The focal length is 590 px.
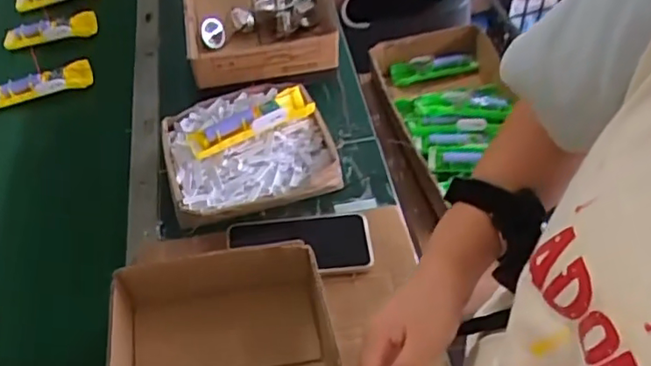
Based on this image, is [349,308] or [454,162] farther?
[454,162]

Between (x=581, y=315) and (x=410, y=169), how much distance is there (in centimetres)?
76.3

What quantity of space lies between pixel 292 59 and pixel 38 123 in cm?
47.4

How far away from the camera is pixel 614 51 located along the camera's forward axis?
0.32m

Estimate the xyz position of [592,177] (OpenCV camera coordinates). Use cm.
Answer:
(11.6, -0.1, 27.7)

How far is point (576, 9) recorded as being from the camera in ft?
1.16

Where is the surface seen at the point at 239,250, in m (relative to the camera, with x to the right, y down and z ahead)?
(-0.090, 0.071, 0.595)

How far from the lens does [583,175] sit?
0.29m

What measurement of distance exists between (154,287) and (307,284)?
16.7 centimetres

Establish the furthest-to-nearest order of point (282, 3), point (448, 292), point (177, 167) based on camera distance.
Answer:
1. point (282, 3)
2. point (177, 167)
3. point (448, 292)

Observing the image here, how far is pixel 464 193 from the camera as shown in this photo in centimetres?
46.1

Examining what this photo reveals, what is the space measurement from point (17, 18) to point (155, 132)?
18.14 inches

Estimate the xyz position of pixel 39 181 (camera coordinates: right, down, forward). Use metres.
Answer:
(-0.550, -0.003, 1.070)

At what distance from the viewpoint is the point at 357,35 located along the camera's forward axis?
1.33 m

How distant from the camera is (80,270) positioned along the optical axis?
1.23m

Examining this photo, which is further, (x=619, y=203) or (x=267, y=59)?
(x=267, y=59)

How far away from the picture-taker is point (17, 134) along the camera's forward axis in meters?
0.96

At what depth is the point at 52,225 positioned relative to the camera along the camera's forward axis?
1.14 meters

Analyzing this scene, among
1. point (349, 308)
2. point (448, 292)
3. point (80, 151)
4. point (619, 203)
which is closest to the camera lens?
point (619, 203)

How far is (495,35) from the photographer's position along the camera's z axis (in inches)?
44.51

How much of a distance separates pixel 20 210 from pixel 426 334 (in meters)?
0.94

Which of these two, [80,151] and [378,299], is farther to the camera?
[80,151]

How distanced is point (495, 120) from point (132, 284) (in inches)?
26.30
